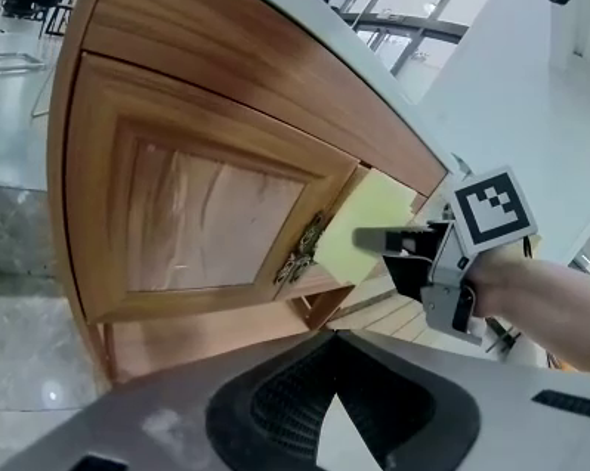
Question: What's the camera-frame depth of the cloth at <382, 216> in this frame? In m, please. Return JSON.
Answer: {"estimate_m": 0.255}

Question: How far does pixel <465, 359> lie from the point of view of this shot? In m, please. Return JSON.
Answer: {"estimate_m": 0.061}

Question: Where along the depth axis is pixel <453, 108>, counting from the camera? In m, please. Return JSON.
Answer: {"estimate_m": 1.919}

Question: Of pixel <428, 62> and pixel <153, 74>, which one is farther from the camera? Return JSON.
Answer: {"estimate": "pixel <428, 62>"}

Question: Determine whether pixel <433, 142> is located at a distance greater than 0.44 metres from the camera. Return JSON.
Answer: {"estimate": false}

